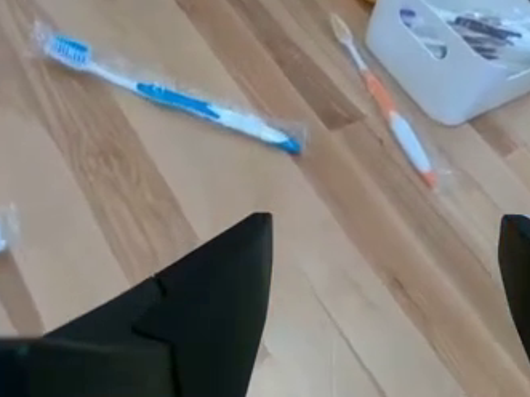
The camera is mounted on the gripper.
If this photo were rotated 180 degrees, which would then sit nearer the bottom edge, the orange-and-white toothbrush at (399, 127) or the blue-and-white toothbrush at (69, 50)?
=> the blue-and-white toothbrush
From the viewpoint of someone facing the lens, which side is the orange-and-white toothbrush at (399, 127) on when compared to the blue-and-white toothbrush at (69, 50), right or left?
=> left
If y counts upward from the bottom of the image, does max(y of the orange-and-white toothbrush at (399, 127), y of the blue-and-white toothbrush at (69, 50)) equal the y of the orange-and-white toothbrush at (399, 127)?
=> no
Cutting the print down the middle and keeping only the left piece, would you still have most of the blue-and-white toothbrush at (69, 50)?
=> yes
